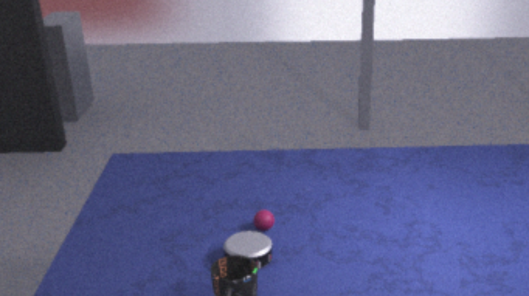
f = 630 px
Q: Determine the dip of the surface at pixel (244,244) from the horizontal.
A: 0°
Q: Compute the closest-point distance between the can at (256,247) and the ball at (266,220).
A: 4.3 centimetres
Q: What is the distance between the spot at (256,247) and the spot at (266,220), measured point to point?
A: 10.3 centimetres
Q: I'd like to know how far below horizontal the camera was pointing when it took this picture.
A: 23°
